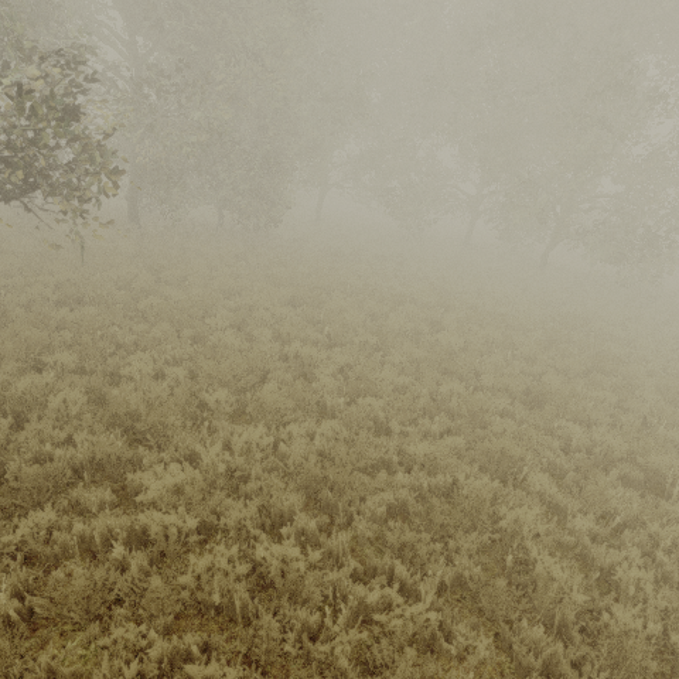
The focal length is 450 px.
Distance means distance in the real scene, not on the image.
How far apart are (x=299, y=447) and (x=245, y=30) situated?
16.4m

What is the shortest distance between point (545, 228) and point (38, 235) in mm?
23419

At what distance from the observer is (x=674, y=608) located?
4.39m

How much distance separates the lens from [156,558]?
4.40 meters

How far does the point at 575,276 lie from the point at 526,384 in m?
14.1

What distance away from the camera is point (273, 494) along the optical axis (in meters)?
5.00

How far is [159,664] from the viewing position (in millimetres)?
3480

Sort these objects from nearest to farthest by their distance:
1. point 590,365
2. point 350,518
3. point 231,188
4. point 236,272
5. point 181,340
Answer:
point 350,518 → point 181,340 → point 590,365 → point 236,272 → point 231,188

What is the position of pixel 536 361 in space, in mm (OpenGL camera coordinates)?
(4476, -518, -10243)

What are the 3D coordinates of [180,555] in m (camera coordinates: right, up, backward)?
(-1.68, -2.28, -4.66)

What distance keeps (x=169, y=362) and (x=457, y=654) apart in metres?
6.87

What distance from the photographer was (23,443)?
562 centimetres

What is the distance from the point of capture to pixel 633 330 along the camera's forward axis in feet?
47.0

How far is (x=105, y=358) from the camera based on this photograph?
8.81 meters

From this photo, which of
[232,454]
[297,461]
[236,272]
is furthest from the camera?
[236,272]

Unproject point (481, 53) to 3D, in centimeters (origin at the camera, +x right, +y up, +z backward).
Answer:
(635, 1272, -2098)

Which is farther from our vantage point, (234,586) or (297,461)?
(297,461)

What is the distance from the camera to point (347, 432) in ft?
20.7

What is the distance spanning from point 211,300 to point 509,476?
27.5ft

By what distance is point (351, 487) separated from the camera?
18.4 ft

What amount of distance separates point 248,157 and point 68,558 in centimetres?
1667

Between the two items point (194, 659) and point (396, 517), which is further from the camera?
point (396, 517)

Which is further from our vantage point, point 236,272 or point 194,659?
point 236,272
